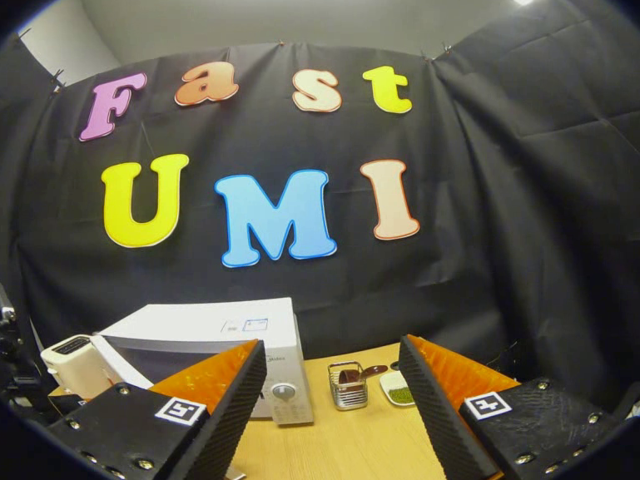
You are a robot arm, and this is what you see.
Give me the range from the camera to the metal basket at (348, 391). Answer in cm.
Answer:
The metal basket at (348, 391) sits about 46.2 centimeters away.
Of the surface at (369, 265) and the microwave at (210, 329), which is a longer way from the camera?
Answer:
Farther: the surface at (369, 265)
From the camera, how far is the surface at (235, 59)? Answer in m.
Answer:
0.774 meters.
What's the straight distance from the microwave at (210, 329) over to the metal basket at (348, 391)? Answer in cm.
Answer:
Straight line: 30.7 centimeters.
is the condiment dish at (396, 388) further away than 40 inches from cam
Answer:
no
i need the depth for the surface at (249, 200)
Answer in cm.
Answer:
Around 76.4 centimeters.
